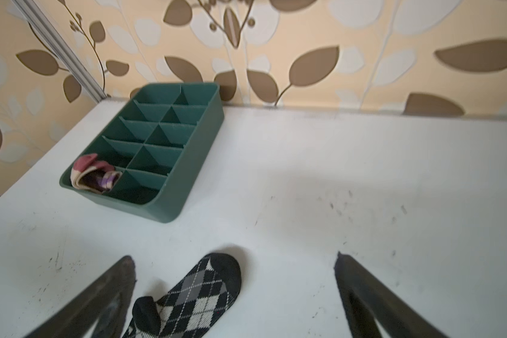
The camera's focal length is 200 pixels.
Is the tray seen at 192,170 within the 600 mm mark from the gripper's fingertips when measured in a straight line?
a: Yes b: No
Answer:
a
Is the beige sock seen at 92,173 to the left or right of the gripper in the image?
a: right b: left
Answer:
b
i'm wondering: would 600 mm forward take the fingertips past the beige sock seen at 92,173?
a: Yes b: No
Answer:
a
